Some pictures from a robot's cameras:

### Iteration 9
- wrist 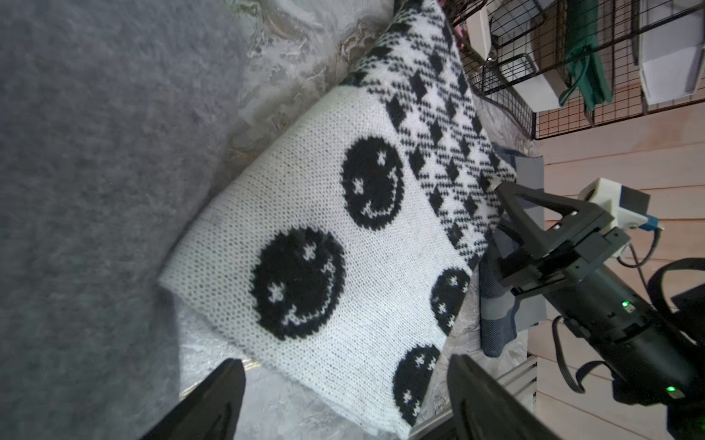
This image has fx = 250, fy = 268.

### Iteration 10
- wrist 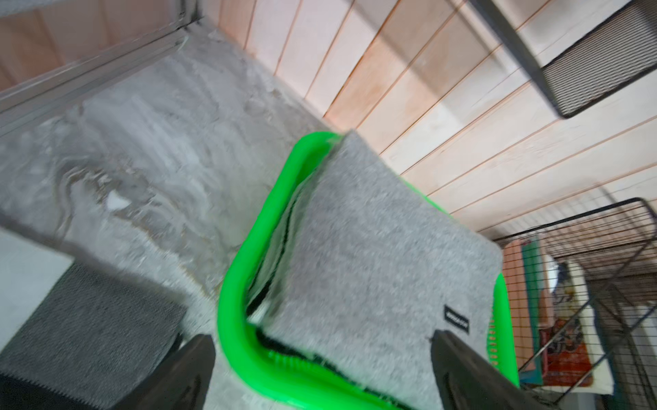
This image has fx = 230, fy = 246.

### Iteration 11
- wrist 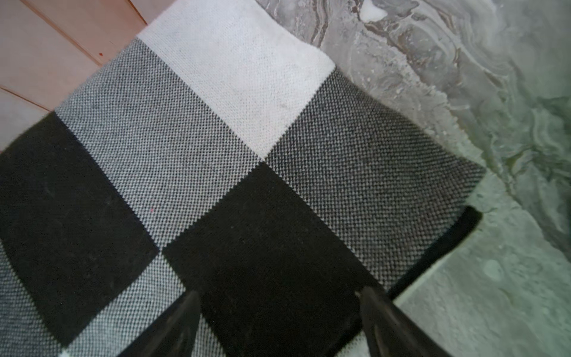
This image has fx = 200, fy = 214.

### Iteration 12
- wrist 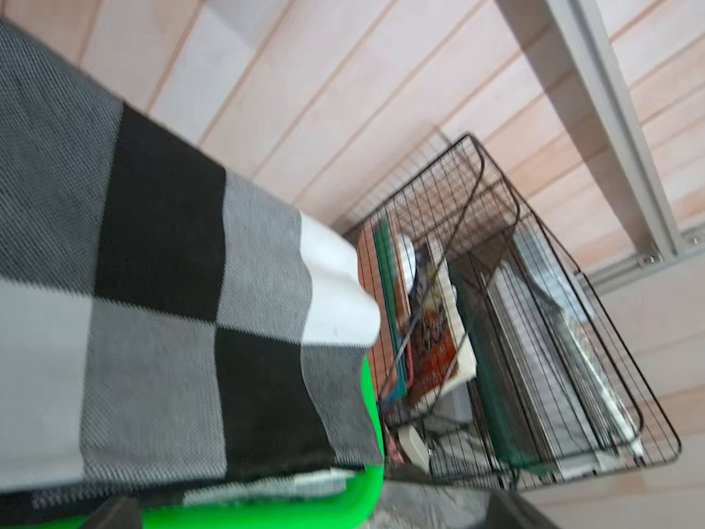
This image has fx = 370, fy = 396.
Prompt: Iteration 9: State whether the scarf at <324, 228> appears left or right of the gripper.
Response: left

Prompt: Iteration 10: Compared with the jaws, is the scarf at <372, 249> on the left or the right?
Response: right

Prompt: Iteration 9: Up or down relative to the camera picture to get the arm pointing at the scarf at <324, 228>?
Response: up

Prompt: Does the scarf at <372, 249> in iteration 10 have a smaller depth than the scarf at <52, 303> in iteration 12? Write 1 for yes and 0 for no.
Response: 0

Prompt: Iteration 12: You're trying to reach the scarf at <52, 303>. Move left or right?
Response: left

